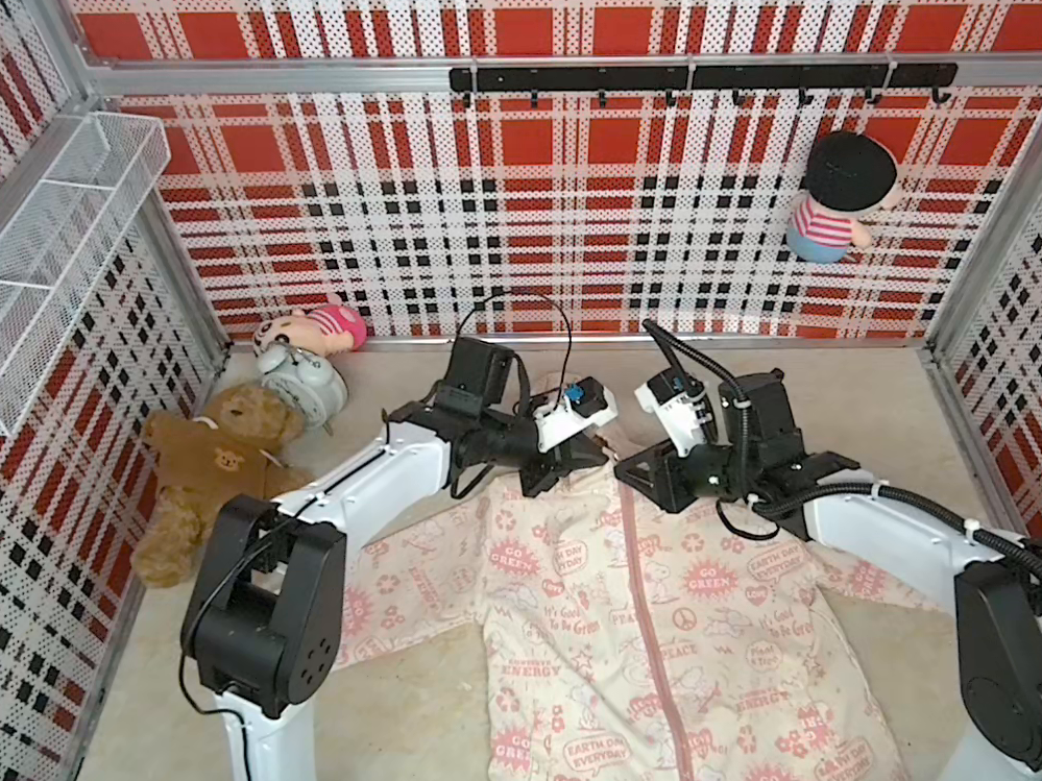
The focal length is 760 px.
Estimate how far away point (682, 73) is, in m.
0.897
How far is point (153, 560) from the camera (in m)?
0.888
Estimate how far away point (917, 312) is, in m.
1.238
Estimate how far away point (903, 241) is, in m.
1.141
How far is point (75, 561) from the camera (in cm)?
91.5
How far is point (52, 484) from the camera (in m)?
0.877
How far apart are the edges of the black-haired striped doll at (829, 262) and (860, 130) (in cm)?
16.5
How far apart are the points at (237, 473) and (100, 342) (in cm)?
23.8
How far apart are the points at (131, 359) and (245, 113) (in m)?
0.370
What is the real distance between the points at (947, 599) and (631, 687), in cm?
43.2
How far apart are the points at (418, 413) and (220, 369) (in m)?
0.658
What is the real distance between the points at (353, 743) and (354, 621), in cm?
14.0
